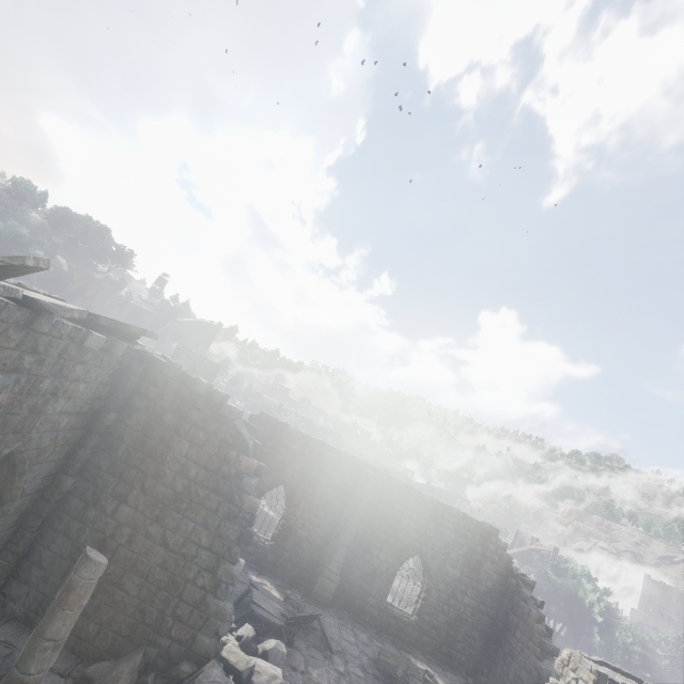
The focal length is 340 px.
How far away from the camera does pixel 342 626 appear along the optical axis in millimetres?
15609

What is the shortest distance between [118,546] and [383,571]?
13920mm

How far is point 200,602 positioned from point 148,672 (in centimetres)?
166

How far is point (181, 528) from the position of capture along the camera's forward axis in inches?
356

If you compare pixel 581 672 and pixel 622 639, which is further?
pixel 622 639

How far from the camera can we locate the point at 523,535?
75625 mm

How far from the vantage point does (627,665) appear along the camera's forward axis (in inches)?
2073

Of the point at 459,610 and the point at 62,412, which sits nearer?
the point at 62,412

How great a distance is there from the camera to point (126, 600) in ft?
28.1

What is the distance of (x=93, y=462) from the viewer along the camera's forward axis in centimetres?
928

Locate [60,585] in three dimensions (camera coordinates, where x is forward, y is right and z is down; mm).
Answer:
(8461, -6967, 6015)

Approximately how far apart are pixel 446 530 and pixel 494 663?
627 centimetres

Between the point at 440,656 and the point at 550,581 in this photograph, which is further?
the point at 550,581

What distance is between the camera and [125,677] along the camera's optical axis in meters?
7.71

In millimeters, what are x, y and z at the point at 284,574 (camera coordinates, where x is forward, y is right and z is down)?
(17516, -2928, 11905)

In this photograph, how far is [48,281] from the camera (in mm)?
79062

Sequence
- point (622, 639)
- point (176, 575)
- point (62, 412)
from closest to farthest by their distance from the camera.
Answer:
point (62, 412) → point (176, 575) → point (622, 639)

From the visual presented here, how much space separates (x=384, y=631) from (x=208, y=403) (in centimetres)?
1598

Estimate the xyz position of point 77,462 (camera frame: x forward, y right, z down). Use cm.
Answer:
(893, -691, 314)

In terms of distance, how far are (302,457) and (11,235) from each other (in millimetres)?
61433

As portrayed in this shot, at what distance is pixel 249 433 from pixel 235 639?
647 centimetres

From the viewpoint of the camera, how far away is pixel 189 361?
42.9m

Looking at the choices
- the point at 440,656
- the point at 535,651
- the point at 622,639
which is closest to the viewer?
the point at 535,651
